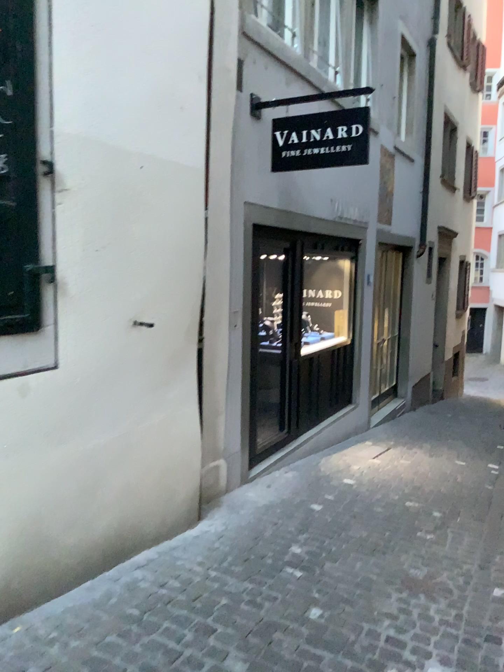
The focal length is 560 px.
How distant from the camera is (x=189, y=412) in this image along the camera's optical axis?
336 centimetres

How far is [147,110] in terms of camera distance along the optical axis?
275 cm

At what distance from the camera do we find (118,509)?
112 inches

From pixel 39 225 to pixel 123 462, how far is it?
1.25 metres

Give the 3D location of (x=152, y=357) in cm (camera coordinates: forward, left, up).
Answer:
(297, 52, -15)

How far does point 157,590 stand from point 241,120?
126 inches

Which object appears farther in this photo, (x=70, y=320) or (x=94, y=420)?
(x=94, y=420)

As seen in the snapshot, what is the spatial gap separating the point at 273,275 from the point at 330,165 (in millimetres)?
1155

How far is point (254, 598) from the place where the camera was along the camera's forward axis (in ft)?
8.79

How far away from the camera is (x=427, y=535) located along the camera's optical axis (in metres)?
3.84

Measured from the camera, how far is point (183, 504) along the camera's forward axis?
341 cm

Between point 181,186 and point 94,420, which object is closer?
point 94,420

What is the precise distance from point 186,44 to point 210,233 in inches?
46.7

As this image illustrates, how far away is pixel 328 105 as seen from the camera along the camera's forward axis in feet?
13.5

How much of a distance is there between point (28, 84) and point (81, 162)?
37 cm

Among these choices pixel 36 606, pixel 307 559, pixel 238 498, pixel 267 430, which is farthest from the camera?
pixel 267 430

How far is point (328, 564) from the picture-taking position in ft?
10.4

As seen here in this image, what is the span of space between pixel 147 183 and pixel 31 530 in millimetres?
1683

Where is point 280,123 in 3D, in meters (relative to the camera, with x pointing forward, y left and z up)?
(4.20, -0.22, 1.53)

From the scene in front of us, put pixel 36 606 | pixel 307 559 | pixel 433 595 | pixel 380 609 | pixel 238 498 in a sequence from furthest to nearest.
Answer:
pixel 238 498 → pixel 307 559 → pixel 433 595 → pixel 380 609 → pixel 36 606

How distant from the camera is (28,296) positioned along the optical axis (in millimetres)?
2232

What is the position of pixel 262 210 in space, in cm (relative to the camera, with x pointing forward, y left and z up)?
(451, -9, 95)

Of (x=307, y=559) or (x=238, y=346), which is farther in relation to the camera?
(x=238, y=346)
